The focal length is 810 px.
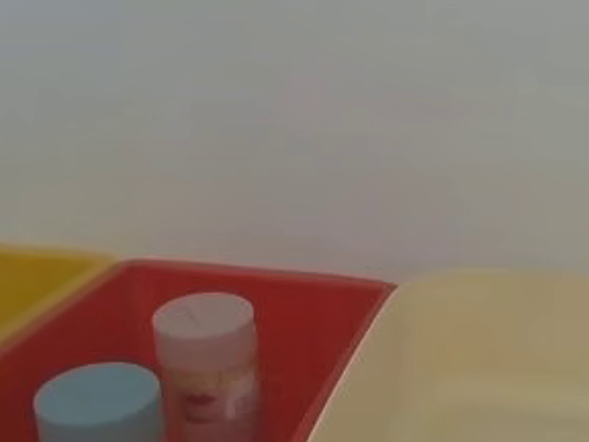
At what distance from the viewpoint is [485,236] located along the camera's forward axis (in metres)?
0.505

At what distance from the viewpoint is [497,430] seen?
431 mm

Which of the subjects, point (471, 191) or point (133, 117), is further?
point (133, 117)

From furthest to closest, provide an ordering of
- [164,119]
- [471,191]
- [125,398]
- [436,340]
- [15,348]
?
[164,119] > [471,191] > [436,340] > [15,348] > [125,398]

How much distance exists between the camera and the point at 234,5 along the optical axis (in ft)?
1.679

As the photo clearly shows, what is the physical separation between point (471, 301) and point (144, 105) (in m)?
0.251

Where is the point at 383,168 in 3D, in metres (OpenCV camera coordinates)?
(0.057, -0.032, 0.513)

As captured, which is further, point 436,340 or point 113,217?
point 113,217

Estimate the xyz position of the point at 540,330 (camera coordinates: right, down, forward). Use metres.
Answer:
(0.143, 0.063, 0.453)

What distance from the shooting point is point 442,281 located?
45.5cm

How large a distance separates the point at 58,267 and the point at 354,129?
0.672ft

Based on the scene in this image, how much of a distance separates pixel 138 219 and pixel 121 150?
0.049 m

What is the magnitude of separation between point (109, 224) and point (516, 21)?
31.0cm

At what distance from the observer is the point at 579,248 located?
487mm

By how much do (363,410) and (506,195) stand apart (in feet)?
0.625

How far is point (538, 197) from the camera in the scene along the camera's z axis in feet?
1.597

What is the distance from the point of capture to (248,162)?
1.776ft

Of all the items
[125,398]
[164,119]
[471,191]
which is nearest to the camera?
[125,398]

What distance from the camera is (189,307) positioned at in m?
0.411

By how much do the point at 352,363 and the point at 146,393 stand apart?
9.0 cm

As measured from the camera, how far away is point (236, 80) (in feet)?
1.727

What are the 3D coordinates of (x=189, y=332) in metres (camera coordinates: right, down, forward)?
(-0.049, 0.053, 0.387)

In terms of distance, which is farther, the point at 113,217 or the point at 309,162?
the point at 113,217
